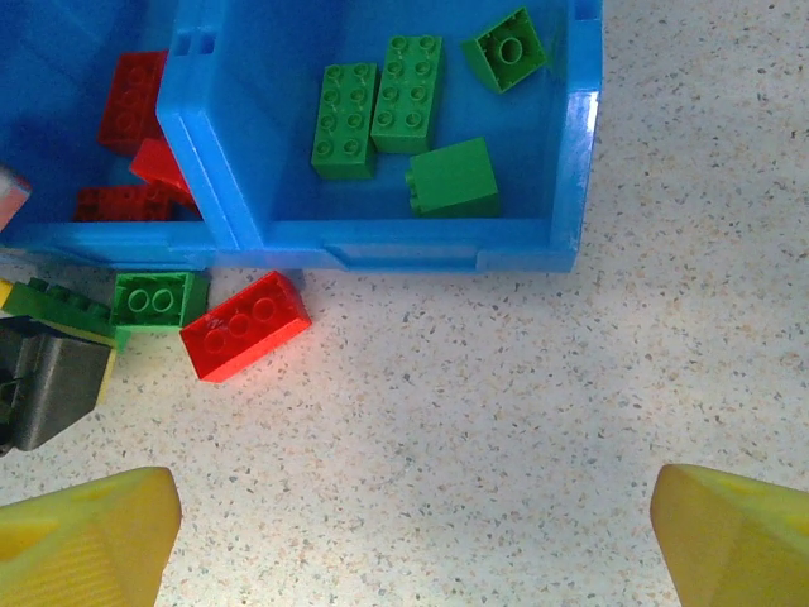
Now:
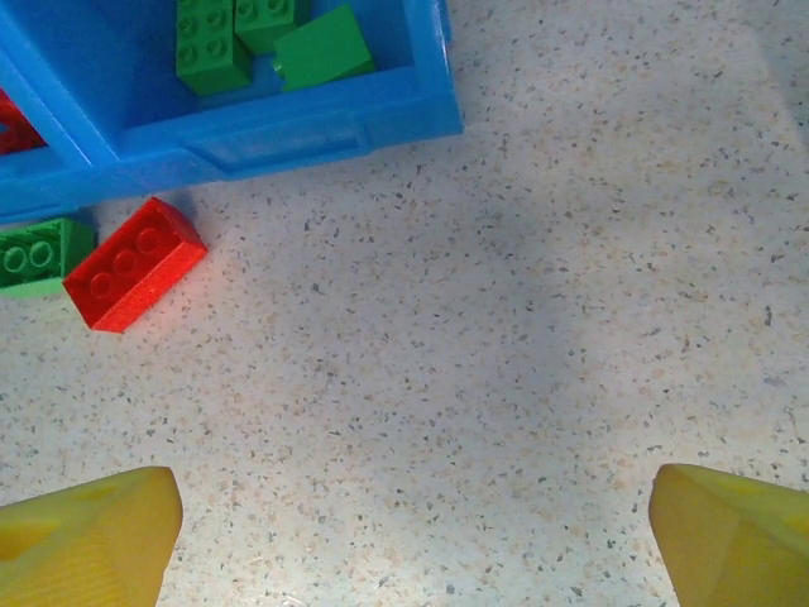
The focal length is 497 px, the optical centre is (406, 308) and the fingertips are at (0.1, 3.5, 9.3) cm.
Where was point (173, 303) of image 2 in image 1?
[271, 364]
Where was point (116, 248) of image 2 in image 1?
[234, 310]
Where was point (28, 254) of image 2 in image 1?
[151, 298]
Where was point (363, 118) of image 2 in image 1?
[490, 255]
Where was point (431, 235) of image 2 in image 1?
[520, 350]
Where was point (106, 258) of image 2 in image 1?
[223, 317]
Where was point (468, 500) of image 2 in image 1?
[520, 601]
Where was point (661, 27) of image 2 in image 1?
[757, 201]
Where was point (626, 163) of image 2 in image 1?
[707, 320]
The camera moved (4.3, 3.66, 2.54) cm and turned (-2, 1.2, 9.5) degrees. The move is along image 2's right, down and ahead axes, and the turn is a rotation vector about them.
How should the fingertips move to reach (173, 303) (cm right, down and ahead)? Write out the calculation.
Match in image 1: (271, 364)
Lens distortion: small
Corrected for the turn = (271, 364) rotated by (2, -1.2, -9.5) degrees = (270, 369)
Shift in x = 270 - 173 = 97 px
Pixels from centre = 270 - 406 = -136 px
Depth = (focal length * move right - pixels from centre * move ahead) / shift = (497 * 4.3 - (-136) * 2.54) / 97 = (2137.1 - (-345.44)) / 97 = 2482.54 / 97 = 25.6 cm
Right of the camera = (x - centre x) * depth / focal length = (173 - 406) * 25.6 / 497 = -12.0 cm
Down from the camera = (y - centre y) * depth / focal length = (303 - 308) * 25.6 / 497 = -0.3 cm
From the fingertips = (right, down, depth) - fingertips = (-12.0, -0.3, 25.6) - (0.1, 3.5, 9.3) = (-12.1, -3.8, 16.3) cm
Between the fingers? no
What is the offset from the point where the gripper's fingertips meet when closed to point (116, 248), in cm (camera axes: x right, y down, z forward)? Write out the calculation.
Match in image 1: (234, 310)
Lens distortion: small
Corrected for the turn = (234, 310) rotated by (2, -1.2, -9.5) degrees = (224, 322)
Shift in x = 224 - 116 = 108 px
Pixels from centre = 224 - 406 = -182 px
Depth = (focal length * move right - pixels from centre * move ahead) / shift = (497 * 4.3 - (-182) * 2.54) / 108 = (2137.1 - (-462.28)) / 108 = 2599.38 / 108 = 24.1 cm
Right of the camera = (x - centre x) * depth / focal length = (116 - 406) * 24.1 / 497 = -14.1 cm
Down from the camera = (y - centre y) * depth / focal length = (248 - 308) * 24.1 / 497 = -2.9 cm
From the fingertips = (right, down, depth) - fingertips = (-14.1, -2.9, 24.1) - (0.1, 3.5, 9.3) = (-14.2, -6.4, 14.8) cm
Between the fingers? no
